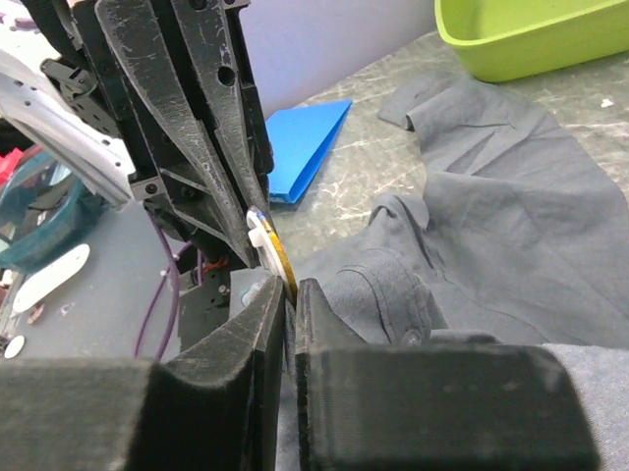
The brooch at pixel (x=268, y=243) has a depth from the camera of 154 millimetres.
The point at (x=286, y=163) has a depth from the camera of 616 millimetres.
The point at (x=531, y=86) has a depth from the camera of 516 millimetres.
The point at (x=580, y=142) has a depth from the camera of 438 millimetres.
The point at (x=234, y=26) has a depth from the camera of 205 millimetres.
